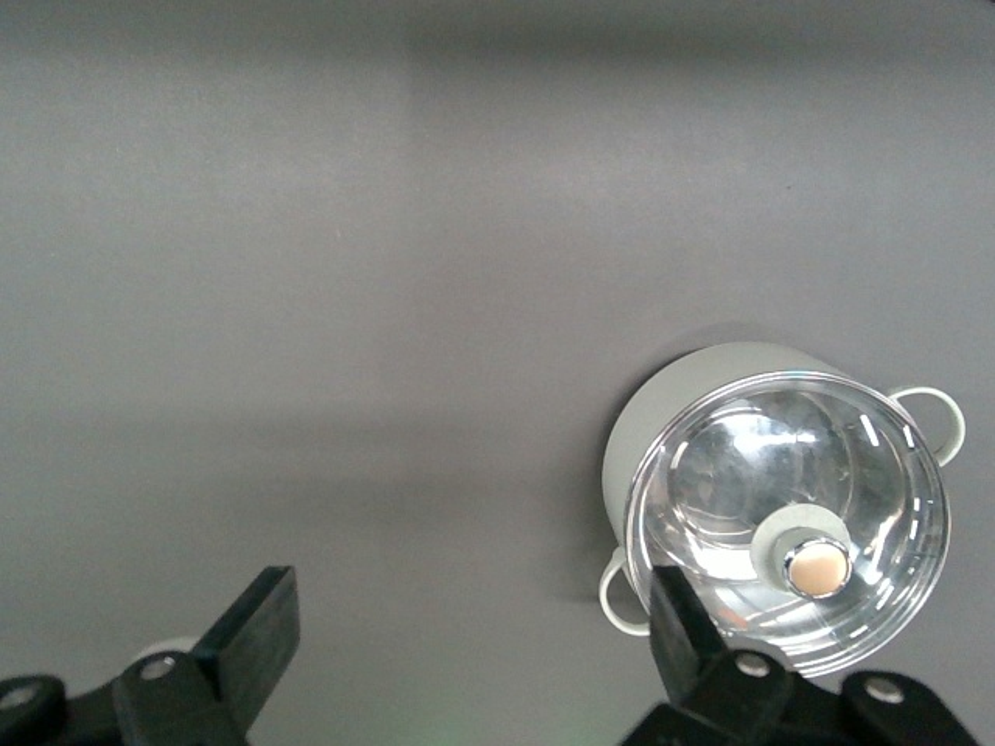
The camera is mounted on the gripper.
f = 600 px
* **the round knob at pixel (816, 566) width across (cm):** 4.2
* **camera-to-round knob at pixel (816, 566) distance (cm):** 39.1
